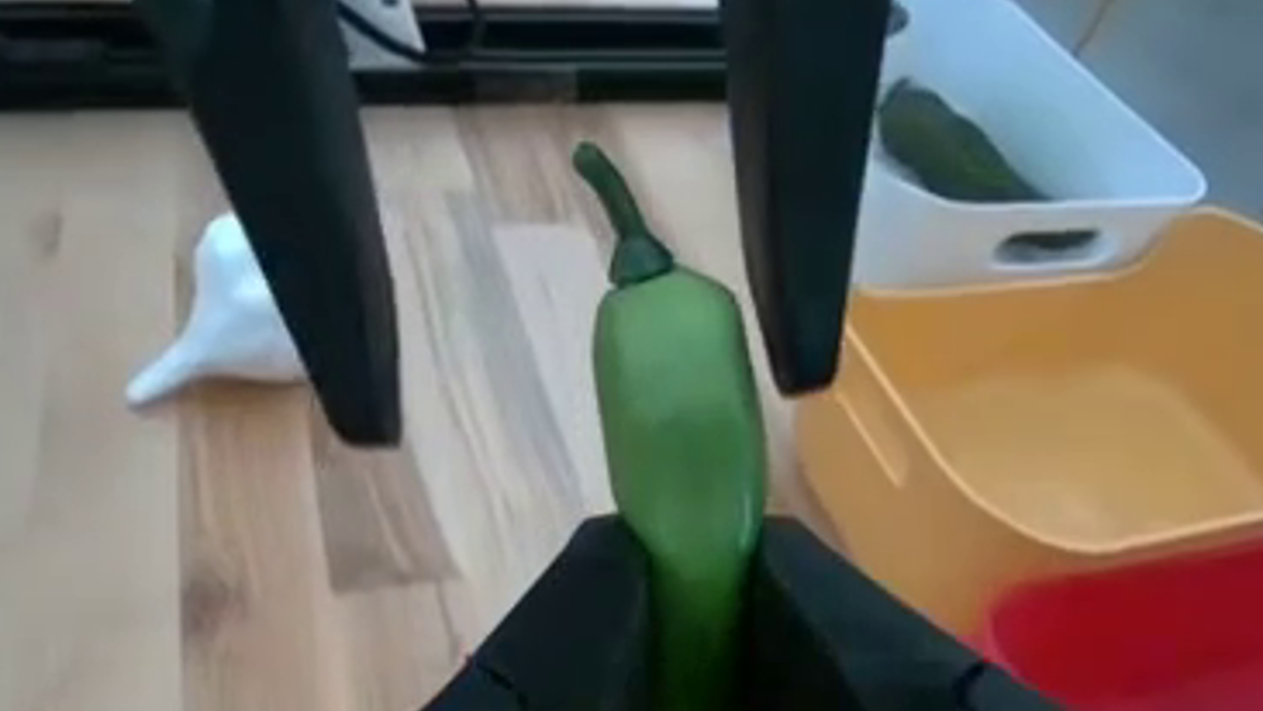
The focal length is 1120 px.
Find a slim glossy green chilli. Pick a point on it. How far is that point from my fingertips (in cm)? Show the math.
Where the fingertips would meet: pixel (694, 570), depth ~ 10.9 cm
Slim glossy green chilli: pixel (671, 498), depth ~ 10.0 cm
Ahead = object depth - fingertip depth = 10.0 - 10.9 = -0.9 cm
Right of the fingertips ~ -0.3 cm
Down from the fingertips ~ -0.8 cm
Total distance = sqrt(ahead**2 + right**2 + down**2) = sqrt((-0.9)**2 + (-0.3)**2 + (-0.8)**2) = 1.2 cm
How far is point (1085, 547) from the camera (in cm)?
28.8
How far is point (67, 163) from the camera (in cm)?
48.9
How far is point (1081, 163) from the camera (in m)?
0.504
